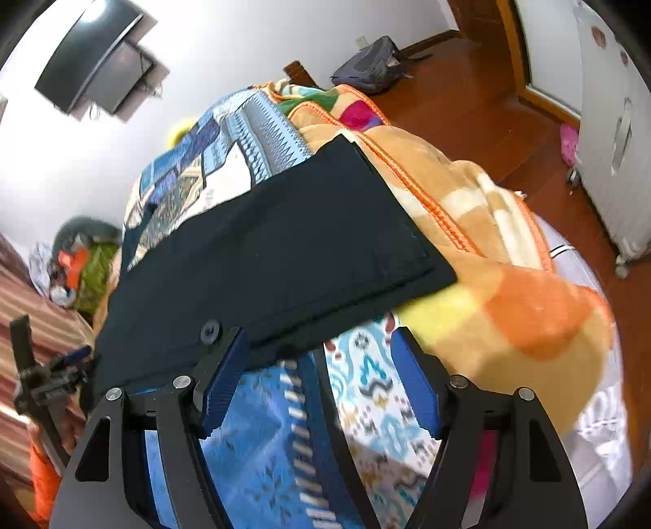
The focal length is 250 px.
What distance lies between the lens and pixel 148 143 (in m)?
1.14

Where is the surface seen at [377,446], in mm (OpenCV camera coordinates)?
(27, 79, 90)

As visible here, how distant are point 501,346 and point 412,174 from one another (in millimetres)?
154

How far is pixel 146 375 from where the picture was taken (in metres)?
0.16

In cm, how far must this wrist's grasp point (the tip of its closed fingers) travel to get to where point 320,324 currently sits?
0.8

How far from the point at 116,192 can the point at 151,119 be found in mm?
567

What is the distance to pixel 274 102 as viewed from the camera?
1.126ft

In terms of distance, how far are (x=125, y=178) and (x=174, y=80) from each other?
0.71 meters

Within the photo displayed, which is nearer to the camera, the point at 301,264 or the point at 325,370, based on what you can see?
the point at 325,370

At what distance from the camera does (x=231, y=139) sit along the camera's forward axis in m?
0.38

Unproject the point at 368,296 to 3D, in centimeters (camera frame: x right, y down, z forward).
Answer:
(2.7, 1.4, 12.9)

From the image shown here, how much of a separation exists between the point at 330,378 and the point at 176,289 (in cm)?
15.9

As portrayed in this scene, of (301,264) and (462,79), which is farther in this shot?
(462,79)

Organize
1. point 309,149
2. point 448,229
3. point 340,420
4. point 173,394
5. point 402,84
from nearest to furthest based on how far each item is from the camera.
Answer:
point 173,394 → point 340,420 → point 448,229 → point 309,149 → point 402,84

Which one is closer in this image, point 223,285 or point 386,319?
point 386,319

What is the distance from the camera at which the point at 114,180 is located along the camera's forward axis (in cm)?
118.1

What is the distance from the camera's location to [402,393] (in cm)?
9.8

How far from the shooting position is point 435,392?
6.6cm

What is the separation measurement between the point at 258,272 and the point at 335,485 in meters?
0.14

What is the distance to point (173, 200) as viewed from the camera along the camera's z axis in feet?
1.33

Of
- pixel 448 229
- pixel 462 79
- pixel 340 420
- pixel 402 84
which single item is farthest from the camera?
pixel 402 84

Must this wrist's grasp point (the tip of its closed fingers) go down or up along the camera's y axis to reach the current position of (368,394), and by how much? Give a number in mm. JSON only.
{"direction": "down", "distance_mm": 21}

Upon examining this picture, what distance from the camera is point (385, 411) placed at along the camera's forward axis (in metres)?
0.10

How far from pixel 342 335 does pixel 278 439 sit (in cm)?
6.6

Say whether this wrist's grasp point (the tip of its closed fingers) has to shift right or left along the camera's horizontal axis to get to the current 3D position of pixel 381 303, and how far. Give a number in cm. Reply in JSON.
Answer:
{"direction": "right", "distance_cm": 3.1}

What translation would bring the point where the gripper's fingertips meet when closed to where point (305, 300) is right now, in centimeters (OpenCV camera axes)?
(-0.8, -1.9, 1.3)

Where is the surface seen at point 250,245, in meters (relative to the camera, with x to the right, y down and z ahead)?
(-0.051, -0.018, 0.183)
